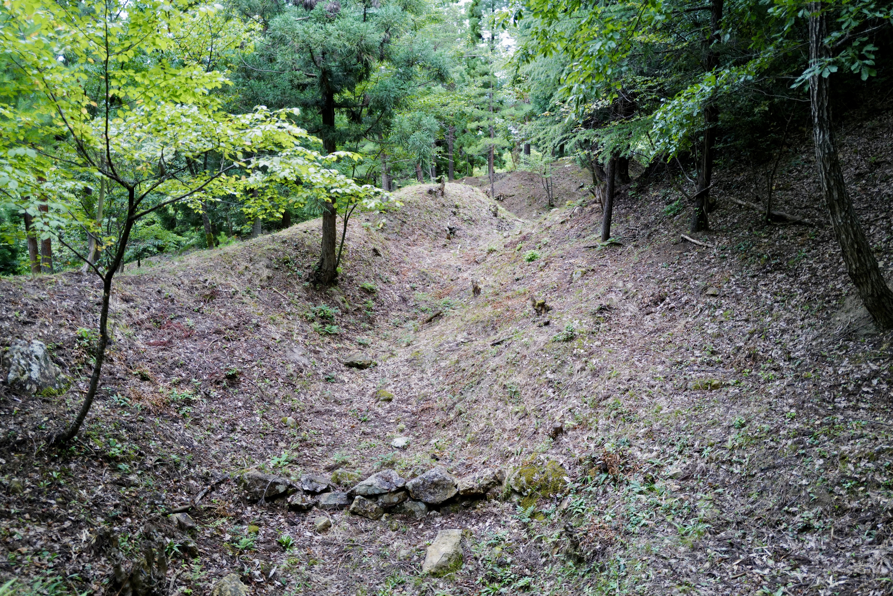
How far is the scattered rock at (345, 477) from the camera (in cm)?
619.9
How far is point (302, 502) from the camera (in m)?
5.711
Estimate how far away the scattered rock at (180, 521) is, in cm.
470.3
